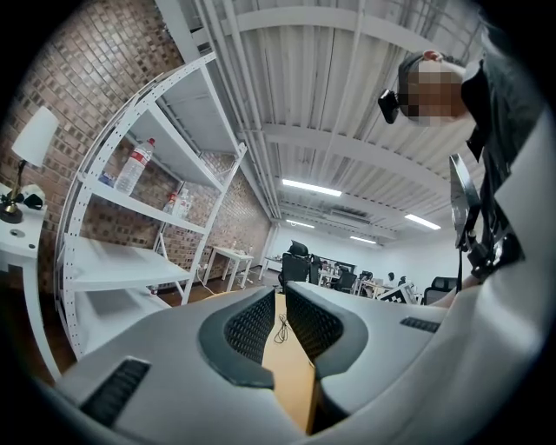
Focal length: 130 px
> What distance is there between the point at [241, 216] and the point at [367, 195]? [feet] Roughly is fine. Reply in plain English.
That's roughly 10 feet.
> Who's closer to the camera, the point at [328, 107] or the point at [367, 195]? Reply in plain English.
The point at [328, 107] sits closer.
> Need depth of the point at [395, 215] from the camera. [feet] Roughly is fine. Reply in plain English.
I'd say 10 feet.
